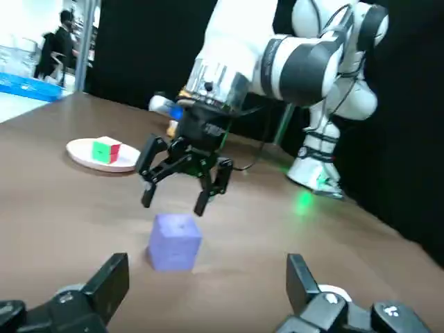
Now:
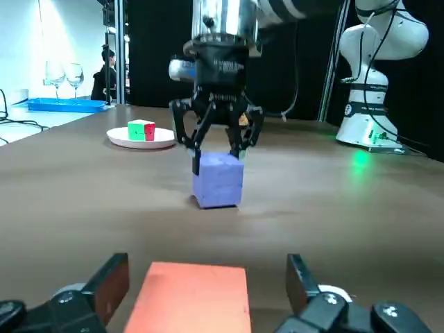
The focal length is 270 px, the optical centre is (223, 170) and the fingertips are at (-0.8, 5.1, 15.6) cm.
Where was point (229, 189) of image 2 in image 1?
[185, 257]
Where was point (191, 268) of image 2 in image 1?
out of view
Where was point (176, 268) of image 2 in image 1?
out of view
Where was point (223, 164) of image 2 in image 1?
[182, 234]
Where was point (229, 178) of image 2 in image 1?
[185, 247]
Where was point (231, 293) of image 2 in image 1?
out of view
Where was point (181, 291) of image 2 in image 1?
out of view
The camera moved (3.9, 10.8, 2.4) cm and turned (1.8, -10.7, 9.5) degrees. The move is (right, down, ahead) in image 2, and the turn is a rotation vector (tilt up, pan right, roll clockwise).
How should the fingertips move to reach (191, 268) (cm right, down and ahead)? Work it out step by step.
Match in image 1: out of view, so can't triangulate
Depth ≈ 16.9 cm
Right of the camera = (x - centre x) × depth / focal length = (191 - 223) × 16.9 / 270 = -2.0 cm
Down from the camera = (y - centre y) × depth / focal length = (268 - 170) × 16.9 / 270 = 6.1 cm
Offset = (right, down, depth) - fingertips = (-2.0, 6.1, 16.9) - (-0.8, 5.1, 15.6) = (-1.2, 1.0, 1.3) cm
Would closing now pinch that exact spot? maybe
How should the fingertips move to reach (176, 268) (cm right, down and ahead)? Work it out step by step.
Match in image 1: out of view, so can't triangulate
Depth ≈ 16.8 cm
Right of the camera = (x - centre x) × depth / focal length = (176 - 223) × 16.8 / 270 = -2.9 cm
Down from the camera = (y - centre y) × depth / focal length = (268 - 170) × 16.8 / 270 = 6.1 cm
Offset = (right, down, depth) - fingertips = (-2.9, 6.1, 16.8) - (-0.8, 5.1, 15.6) = (-2.1, 1.0, 1.2) cm
Would closing now pinch that exact spot? maybe
